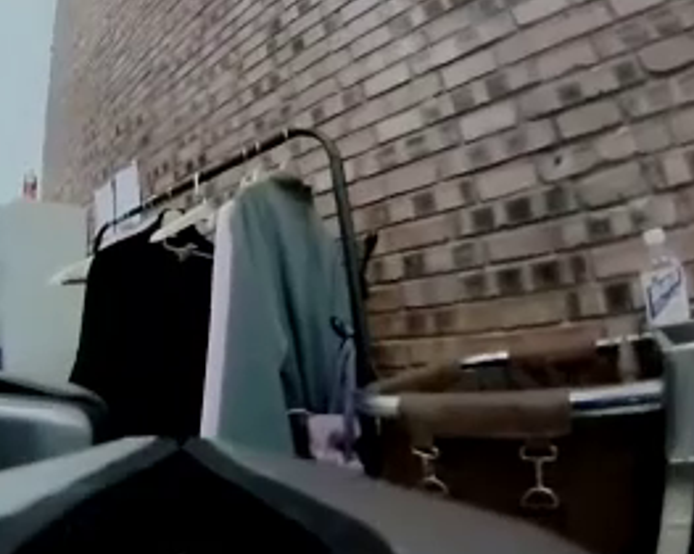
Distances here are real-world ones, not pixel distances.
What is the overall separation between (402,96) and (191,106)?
811 mm

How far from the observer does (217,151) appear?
1.206 metres

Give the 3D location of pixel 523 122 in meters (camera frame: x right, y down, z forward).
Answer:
(0.350, -0.280, 0.767)

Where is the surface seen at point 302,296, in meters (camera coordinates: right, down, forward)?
(-0.072, 0.033, 0.665)

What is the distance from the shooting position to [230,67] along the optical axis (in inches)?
46.52

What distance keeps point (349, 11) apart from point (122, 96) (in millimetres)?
1256

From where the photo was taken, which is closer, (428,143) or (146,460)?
(146,460)

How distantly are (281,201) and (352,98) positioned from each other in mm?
445

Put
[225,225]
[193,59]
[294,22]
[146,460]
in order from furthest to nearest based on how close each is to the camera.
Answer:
[193,59]
[294,22]
[225,225]
[146,460]

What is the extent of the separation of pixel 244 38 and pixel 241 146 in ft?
1.252

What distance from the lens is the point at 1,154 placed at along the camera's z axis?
1929 millimetres

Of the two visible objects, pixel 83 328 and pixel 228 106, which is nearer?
pixel 83 328

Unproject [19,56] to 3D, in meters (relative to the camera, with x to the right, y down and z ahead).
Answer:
(-2.348, -1.729, 2.047)

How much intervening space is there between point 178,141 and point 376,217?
0.860 m

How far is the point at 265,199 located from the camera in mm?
621

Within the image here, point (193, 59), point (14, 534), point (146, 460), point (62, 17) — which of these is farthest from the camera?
point (62, 17)

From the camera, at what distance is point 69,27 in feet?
6.887

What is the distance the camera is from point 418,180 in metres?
0.878

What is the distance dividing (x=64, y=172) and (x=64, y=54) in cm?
107.9

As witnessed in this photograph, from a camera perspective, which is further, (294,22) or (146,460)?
(294,22)

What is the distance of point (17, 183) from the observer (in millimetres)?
2012

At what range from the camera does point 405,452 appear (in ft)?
1.405

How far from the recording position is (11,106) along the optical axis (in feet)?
6.544
